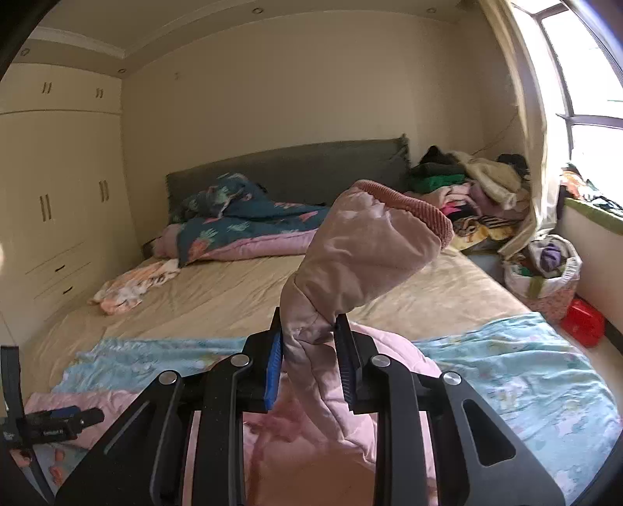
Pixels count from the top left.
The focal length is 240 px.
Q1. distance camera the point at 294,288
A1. 11.1 centimetres

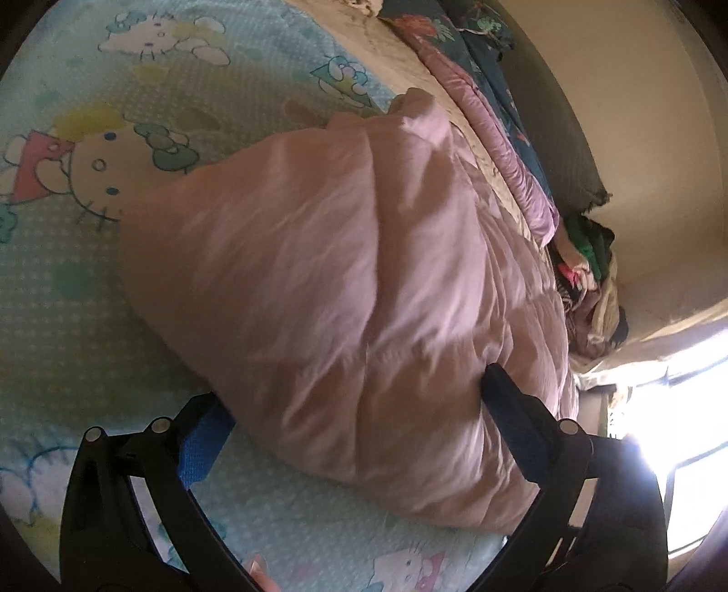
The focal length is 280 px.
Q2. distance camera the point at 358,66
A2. 26.7 centimetres

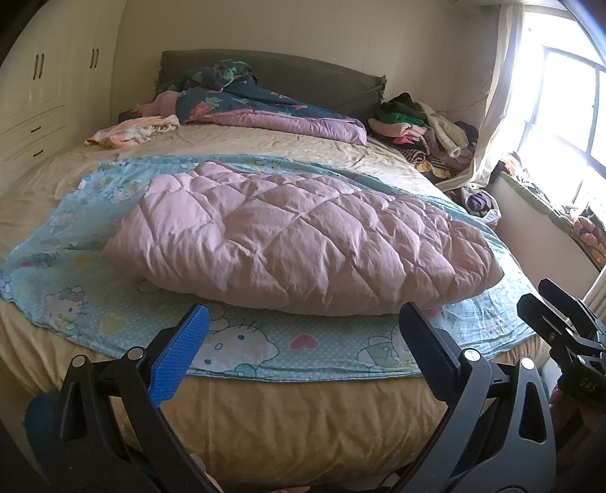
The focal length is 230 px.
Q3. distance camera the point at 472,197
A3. 144.3 centimetres

